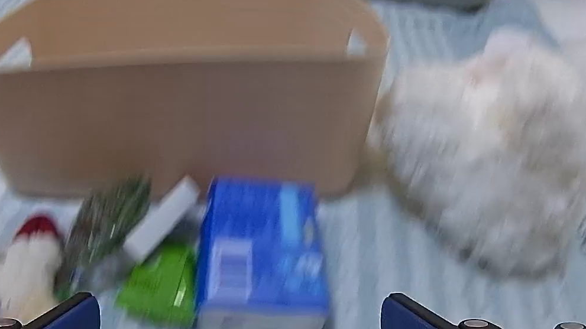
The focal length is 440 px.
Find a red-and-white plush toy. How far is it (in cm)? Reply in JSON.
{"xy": [25, 266], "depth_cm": 19.9}
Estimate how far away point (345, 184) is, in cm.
31.0
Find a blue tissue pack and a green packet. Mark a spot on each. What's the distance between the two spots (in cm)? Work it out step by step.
Blue tissue pack: pixel (261, 260), depth ~ 23.2 cm
Green packet: pixel (161, 283), depth ~ 24.4 cm
Offset in the image plane ~ 5.8 cm
Depth offset = 24.4 - 23.2 = 1.2 cm
Distance = sqrt(offset in the image plane**2 + depth offset**2) = sqrt(5.8**2 + 1.2**2) = 5.9 cm
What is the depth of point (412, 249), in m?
0.283
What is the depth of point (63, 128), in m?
0.260
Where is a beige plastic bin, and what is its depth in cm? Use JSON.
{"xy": [178, 112], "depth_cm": 25.3}
